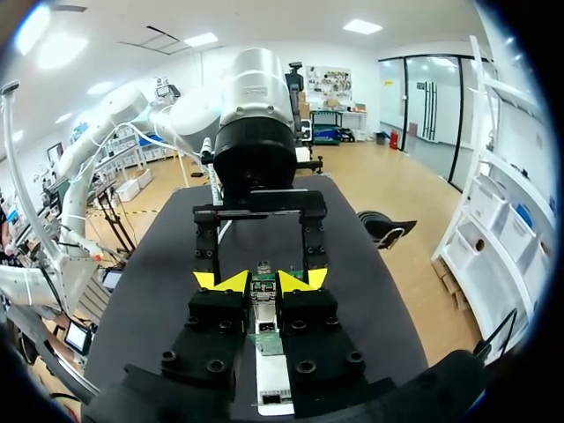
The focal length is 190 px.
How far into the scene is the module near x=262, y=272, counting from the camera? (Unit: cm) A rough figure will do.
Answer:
21 centimetres
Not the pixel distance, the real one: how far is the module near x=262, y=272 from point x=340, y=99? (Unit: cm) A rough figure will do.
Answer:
414 centimetres
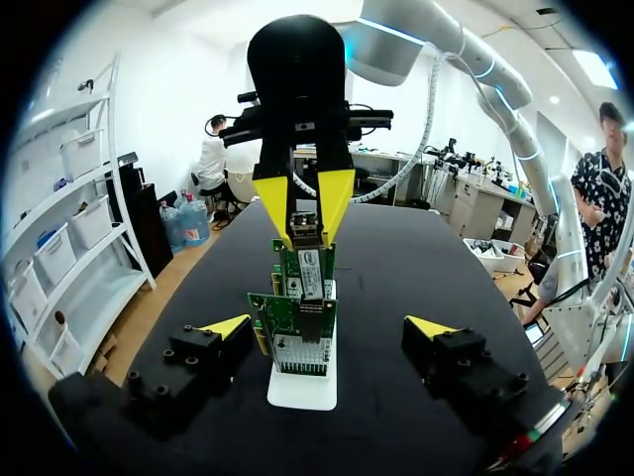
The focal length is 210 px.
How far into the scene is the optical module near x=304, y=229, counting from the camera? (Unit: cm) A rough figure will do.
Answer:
10 centimetres
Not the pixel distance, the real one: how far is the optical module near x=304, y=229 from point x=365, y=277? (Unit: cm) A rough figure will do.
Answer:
31 centimetres
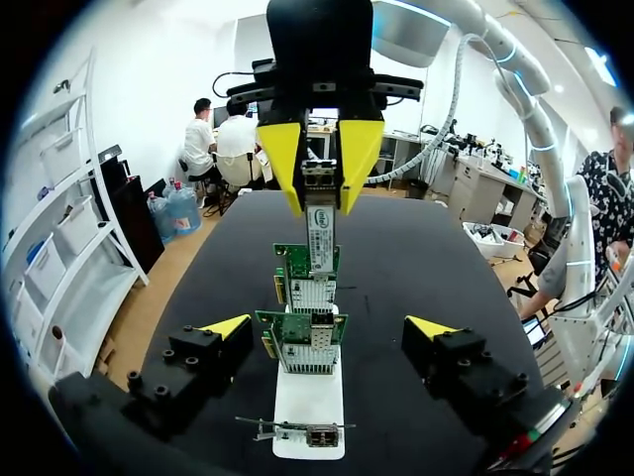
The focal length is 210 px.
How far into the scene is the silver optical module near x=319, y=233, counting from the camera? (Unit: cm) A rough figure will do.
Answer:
13 centimetres
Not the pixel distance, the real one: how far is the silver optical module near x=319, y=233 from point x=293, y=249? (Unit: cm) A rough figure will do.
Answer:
7 centimetres
